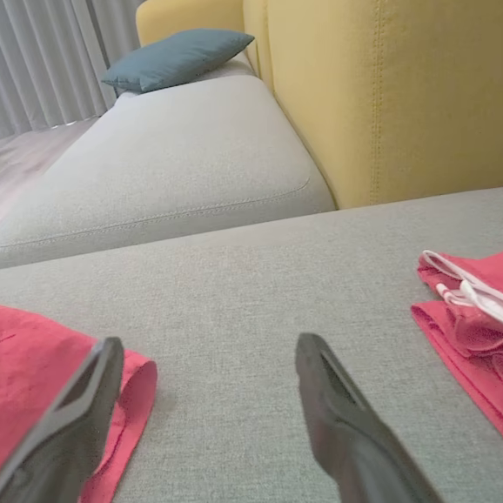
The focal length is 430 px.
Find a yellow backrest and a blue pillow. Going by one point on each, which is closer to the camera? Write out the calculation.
Yellow backrest: pixel (444, 72), depth ≈ 44.4 cm
Blue pillow: pixel (162, 65), depth ≈ 151.4 cm
Compare the depths: 44.4 < 151.4
Closer: yellow backrest
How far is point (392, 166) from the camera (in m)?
0.516
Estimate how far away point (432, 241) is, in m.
0.336
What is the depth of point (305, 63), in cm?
75.3
